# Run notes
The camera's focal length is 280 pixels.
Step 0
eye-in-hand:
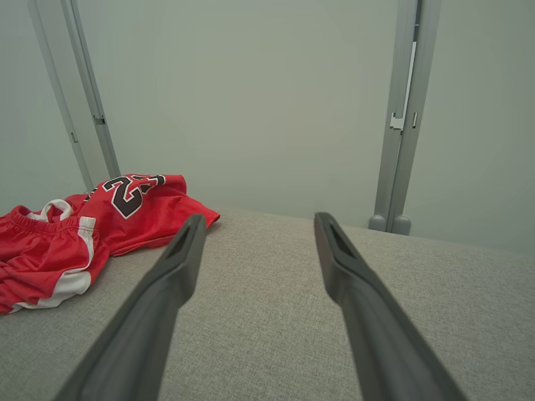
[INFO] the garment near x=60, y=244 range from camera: 287 mm
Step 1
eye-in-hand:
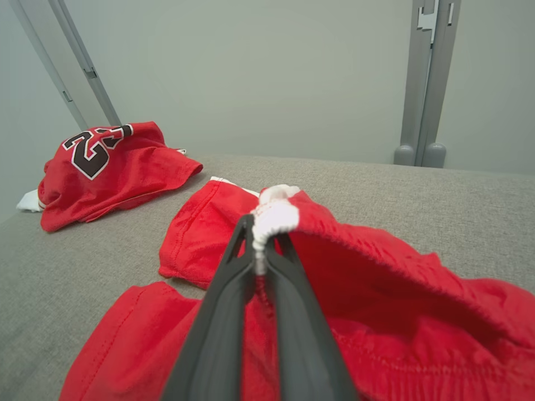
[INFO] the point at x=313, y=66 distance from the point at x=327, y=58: 32 mm
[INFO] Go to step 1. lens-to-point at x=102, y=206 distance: 315 mm
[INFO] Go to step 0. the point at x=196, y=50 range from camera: 658 mm
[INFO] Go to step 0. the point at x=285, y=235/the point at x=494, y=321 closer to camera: the point at x=494, y=321
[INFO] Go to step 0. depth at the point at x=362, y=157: 628 mm
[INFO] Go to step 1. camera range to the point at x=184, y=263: 208 mm
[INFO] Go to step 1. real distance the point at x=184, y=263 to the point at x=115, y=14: 735 mm
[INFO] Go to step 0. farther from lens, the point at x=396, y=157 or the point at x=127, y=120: the point at x=127, y=120
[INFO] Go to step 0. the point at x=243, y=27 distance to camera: 597 mm
